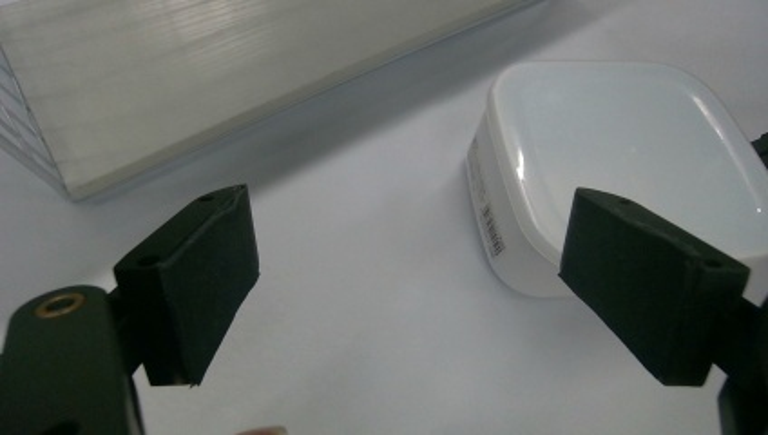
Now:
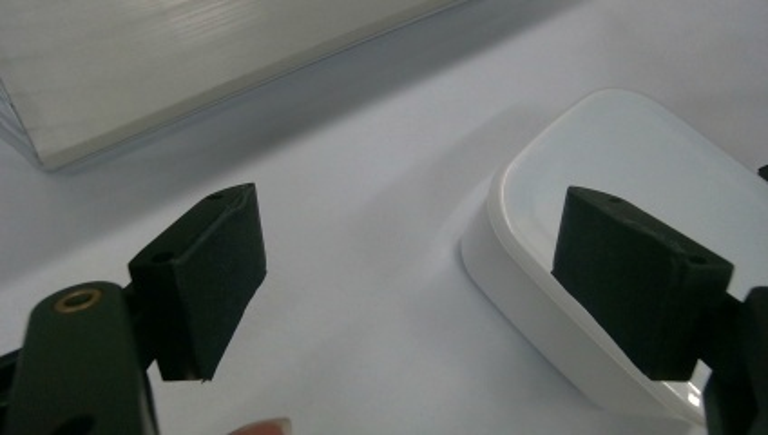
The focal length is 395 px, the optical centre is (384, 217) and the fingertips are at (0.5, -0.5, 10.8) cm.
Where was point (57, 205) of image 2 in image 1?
[83, 233]
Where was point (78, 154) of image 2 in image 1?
[103, 185]
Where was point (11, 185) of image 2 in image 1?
[42, 215]
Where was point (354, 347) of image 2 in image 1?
[367, 357]
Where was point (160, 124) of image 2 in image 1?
[179, 153]
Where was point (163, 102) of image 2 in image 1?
[183, 133]
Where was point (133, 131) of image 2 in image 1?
[154, 161]
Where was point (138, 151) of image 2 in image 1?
[159, 180]
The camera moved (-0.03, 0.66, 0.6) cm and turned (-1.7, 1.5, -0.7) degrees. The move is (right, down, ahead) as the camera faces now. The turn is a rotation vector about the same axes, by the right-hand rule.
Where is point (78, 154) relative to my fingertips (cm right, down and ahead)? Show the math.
In image 1: (103, 185)
Lens distortion: small
Without the rotation = (103, 185) rotated by (1.7, -1.5, 0.7) degrees = (87, 169)
Disparity in y = 169 - 154 = 15 px
Pixels from centre = 169 - 217 = -48 px
Depth = (focal length * move down - pixels from centre * move ahead) / disparity = (395 * 0.66 - (-48) * 0.6) / 15 = (260.7 - (-28.8)) / 15 = 289.5 / 15 = 19.3 cm
Right of the camera ≈ -15.1 cm
Down from the camera ≈ -3.1 cm
From the fingertips = (right, down, depth) - fingertips = (-15.1, -3.1, 19.3) - (0.5, -0.5, 10.8) = (-15.6, -2.6, 8.5) cm
Between the fingers? no
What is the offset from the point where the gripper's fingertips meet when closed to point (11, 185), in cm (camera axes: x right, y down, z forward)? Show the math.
In image 1: (42, 215)
Lens distortion: small
Without the rotation = (42, 215) rotated by (1.7, -1.5, 0.7) degrees = (23, 199)
Disparity in y = 199 - 185 = 14 px
Pixels from centre = 199 - 217 = -18 px
Depth = (focal length * move down - pixels from centre * move ahead) / disparity = (395 * 0.66 - (-18) * 0.6) / 14 = (260.7 - (-10.8)) / 14 = 271.5 / 14 = 19.4 cm
Right of the camera ≈ -18.5 cm
Down from the camera ≈ -1.6 cm
From the fingertips = (right, down, depth) - fingertips = (-18.5, -1.6, 19.4) - (0.5, -0.5, 10.8) = (-19.0, -1.1, 8.6) cm
Between the fingers? no
